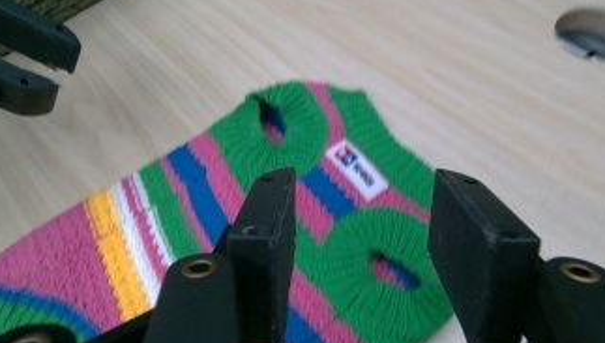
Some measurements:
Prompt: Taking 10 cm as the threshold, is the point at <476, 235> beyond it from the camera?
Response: Nope.

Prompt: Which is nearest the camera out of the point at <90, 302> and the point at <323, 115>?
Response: The point at <90, 302>.

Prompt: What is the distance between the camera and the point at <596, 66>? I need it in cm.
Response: Approx. 23.1 cm.

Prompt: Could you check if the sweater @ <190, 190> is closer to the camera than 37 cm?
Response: Yep.

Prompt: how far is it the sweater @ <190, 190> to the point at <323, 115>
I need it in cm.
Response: Approx. 8.5 cm.

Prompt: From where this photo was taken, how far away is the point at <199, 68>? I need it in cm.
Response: Approx. 28.1 cm.

